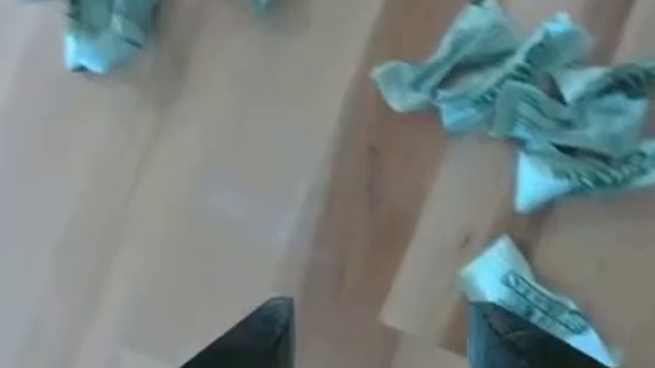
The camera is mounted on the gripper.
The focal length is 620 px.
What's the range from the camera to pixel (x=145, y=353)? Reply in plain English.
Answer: The camera is separated from pixel (x=145, y=353) by 24 cm.
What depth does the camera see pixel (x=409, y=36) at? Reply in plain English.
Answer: The camera is separated from pixel (x=409, y=36) by 24 cm.
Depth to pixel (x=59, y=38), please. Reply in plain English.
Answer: Pixel (x=59, y=38) sits 26 cm from the camera.
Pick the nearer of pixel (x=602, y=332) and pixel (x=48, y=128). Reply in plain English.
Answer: Looking at pixel (x=602, y=332) and pixel (x=48, y=128), what sits nearer the lens is pixel (x=602, y=332).
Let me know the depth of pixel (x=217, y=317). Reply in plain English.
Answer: The depth of pixel (x=217, y=317) is 24 cm.
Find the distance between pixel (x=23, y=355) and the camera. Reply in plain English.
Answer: Pixel (x=23, y=355) appears at a camera distance of 25 cm.
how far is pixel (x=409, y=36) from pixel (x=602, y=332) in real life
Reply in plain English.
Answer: The vector from pixel (x=602, y=332) to pixel (x=409, y=36) has a length of 13 cm.
